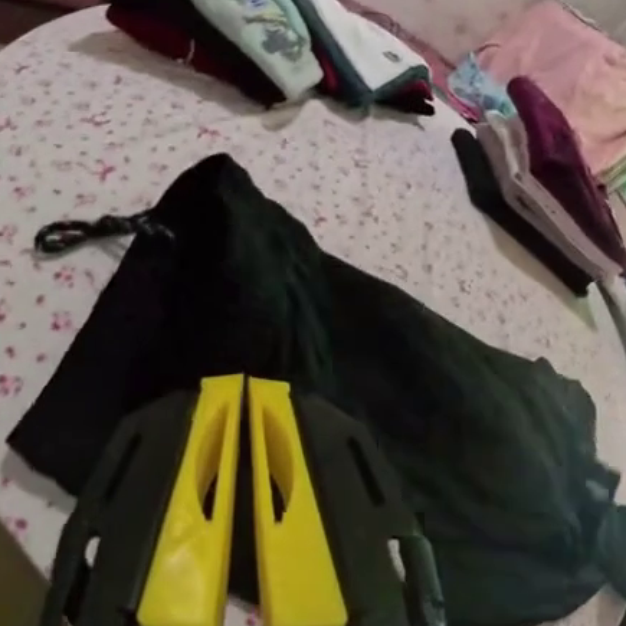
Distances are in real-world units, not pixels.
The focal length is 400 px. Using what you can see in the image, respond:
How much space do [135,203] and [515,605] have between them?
1.530 feet

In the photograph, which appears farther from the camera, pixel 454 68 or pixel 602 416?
pixel 454 68

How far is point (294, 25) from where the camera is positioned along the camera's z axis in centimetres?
53.0

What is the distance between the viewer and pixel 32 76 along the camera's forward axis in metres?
0.335

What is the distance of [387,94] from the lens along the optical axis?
65.6 cm

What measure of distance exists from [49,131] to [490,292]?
0.549 m

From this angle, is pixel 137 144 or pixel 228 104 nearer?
pixel 137 144

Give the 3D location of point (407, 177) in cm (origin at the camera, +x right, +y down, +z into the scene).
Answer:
(14.6, -20.5, 60.1)

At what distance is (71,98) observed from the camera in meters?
0.342

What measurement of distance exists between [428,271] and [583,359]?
403mm

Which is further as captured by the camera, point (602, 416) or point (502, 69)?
point (502, 69)

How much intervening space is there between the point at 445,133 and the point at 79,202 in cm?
82.4

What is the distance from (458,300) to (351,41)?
45.4 cm

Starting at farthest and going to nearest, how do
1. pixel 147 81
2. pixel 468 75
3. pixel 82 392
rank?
pixel 468 75
pixel 147 81
pixel 82 392

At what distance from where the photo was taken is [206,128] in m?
0.411

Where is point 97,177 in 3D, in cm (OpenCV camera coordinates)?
(-17.3, -11.9, 30.0)

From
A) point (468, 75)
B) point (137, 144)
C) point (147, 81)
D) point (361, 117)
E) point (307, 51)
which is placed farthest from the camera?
point (468, 75)

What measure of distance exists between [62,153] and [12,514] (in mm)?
292

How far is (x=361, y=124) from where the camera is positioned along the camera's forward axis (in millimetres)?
630

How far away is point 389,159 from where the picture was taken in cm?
60.5

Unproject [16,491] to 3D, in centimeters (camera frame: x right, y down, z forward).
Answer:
(-15.3, 8.9, 15.8)

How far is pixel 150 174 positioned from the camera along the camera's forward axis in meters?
0.331

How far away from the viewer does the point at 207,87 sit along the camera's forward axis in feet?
1.535
